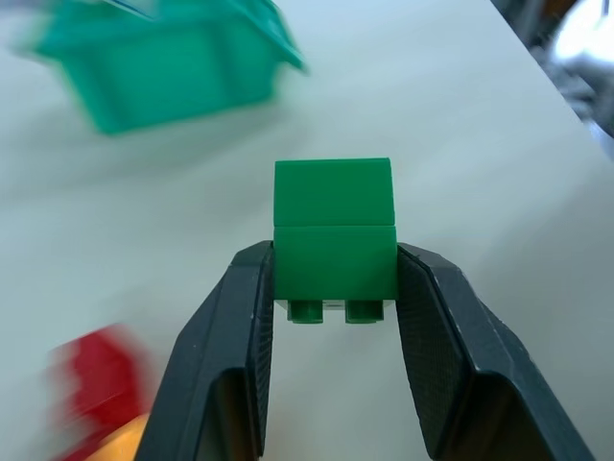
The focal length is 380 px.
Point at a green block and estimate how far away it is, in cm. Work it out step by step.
Location: (334, 238)
Opposite edges: (335, 159), (335, 300)
Size in the image = 300 - 159 = 141 px
Real size ≈ 3.6 cm
Depth = focal length × real size / size in the image = 380 × 3.6 / 141 = 9.7 cm
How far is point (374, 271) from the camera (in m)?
0.089
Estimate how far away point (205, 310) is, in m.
0.067
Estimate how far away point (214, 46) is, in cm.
23.9
